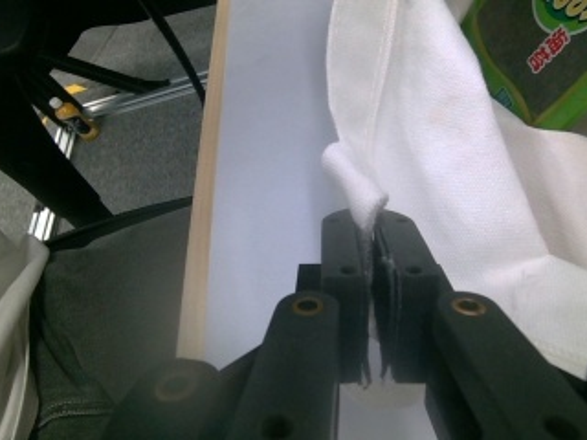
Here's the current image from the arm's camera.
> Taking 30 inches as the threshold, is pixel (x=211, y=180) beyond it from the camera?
No
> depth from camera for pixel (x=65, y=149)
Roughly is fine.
52 inches
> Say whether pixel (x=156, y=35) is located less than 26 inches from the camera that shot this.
No
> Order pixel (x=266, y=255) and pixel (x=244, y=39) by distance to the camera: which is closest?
Pixel (x=266, y=255)
